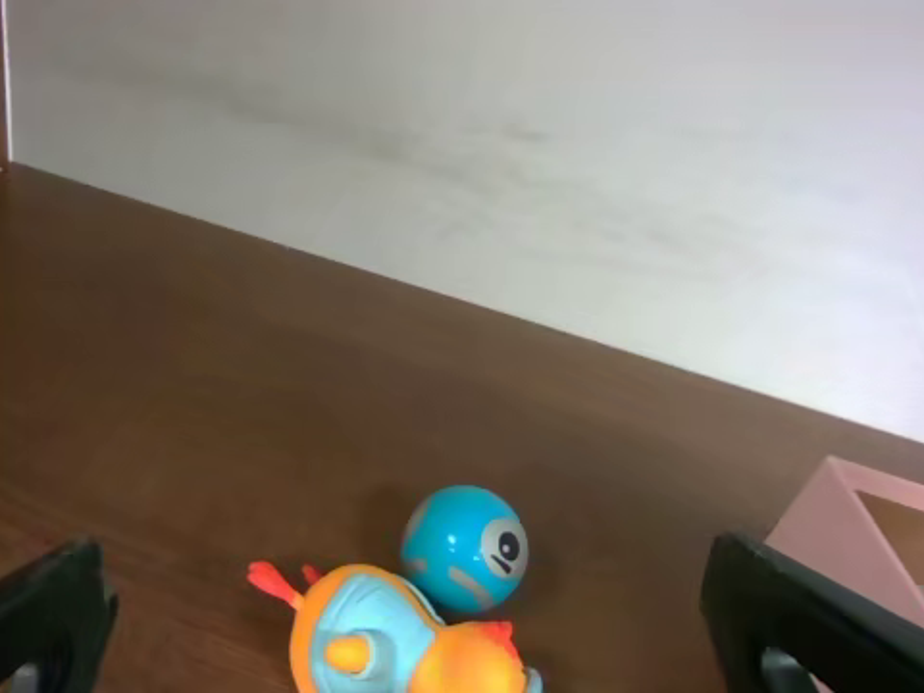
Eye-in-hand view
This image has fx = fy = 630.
### Locate a blue ball with one point.
(466, 549)

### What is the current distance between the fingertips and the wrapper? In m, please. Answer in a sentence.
I can't find the wrapper in this picture.

